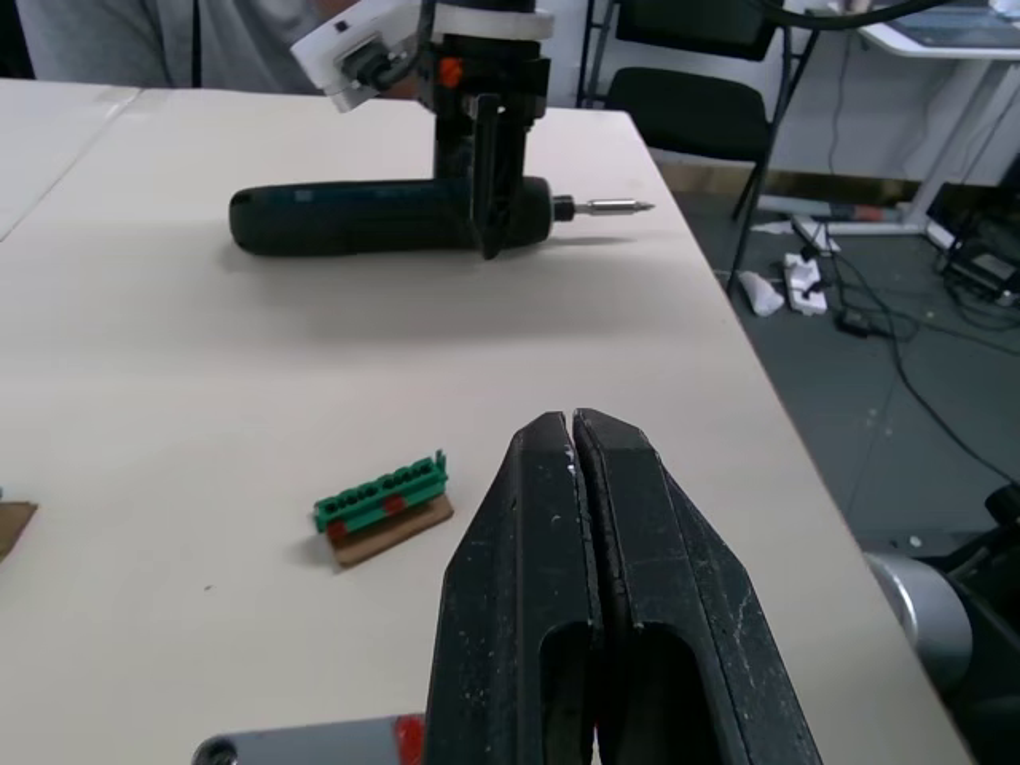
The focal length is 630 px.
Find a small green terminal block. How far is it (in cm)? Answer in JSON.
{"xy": [416, 485], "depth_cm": 21.7}
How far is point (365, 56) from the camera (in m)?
0.28
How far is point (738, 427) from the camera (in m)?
0.28
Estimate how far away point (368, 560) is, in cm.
21.8
